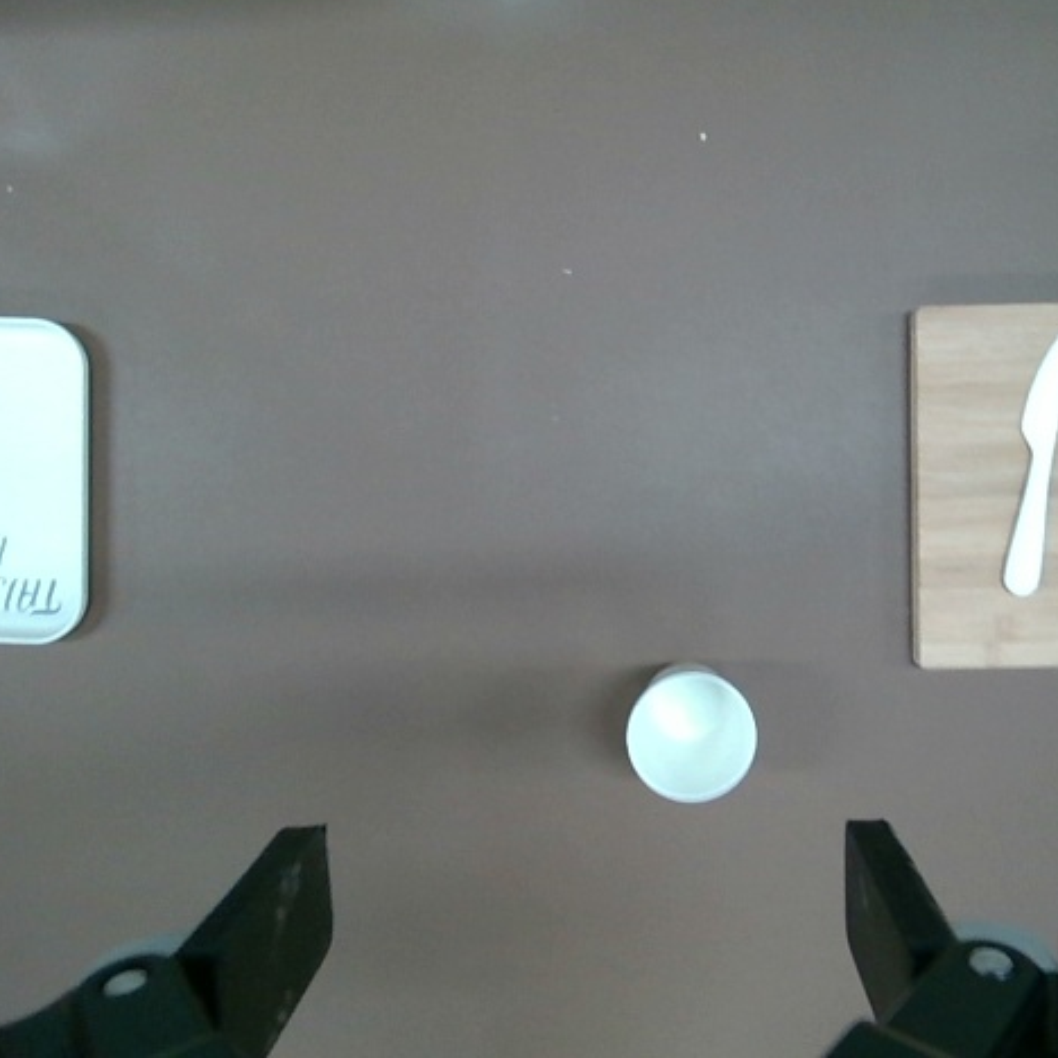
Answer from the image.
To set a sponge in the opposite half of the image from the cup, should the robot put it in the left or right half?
left
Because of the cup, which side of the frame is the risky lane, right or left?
right
